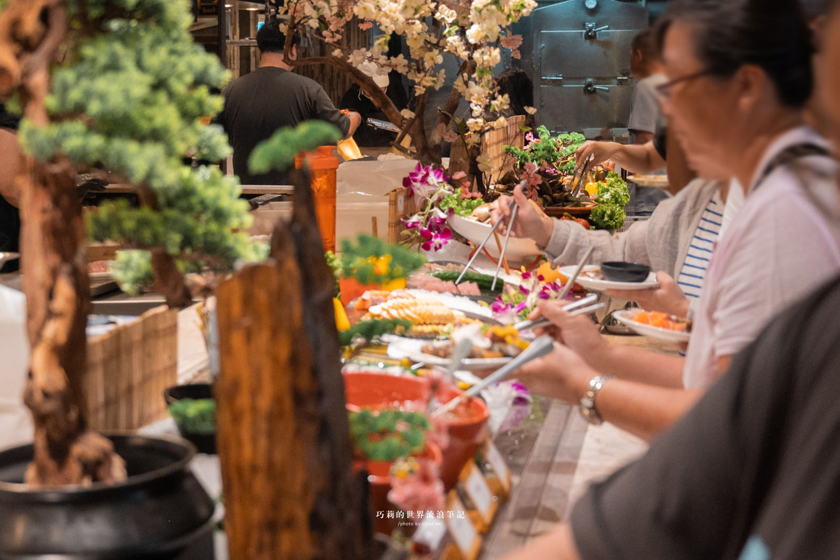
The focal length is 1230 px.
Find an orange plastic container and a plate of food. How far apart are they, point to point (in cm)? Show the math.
Orange plastic container: pixel (323, 189), depth ≈ 294.3 cm
Plate of food: pixel (417, 312), depth ≈ 237.8 cm
Gap across the image ≈ 35.8 cm
Depth gap = 294.3 - 237.8 = 56.5 cm
Total distance = √(gap across the image² + depth gap²) = √(35.8² + 56.5²) = 66.9 cm
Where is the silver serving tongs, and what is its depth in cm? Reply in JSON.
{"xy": [502, 372], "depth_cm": 182.7}
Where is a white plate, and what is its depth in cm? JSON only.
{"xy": [464, 363], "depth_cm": 201.6}
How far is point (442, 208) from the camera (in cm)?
344.1
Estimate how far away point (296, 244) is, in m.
1.41
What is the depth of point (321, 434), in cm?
141.2
